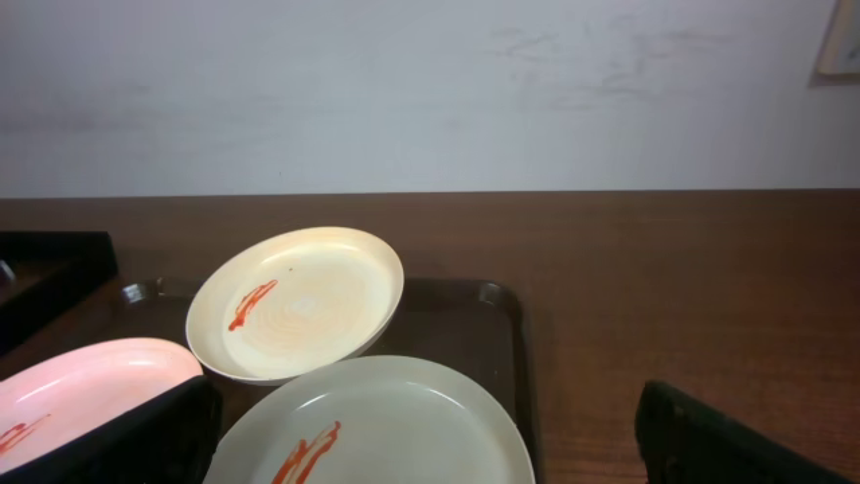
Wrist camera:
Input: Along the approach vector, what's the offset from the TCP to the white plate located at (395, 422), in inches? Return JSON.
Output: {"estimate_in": 6}
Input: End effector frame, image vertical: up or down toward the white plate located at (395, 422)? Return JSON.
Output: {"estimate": "down"}
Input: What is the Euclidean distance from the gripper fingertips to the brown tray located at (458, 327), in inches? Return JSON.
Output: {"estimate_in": 11}
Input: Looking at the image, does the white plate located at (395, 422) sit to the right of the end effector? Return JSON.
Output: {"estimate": false}
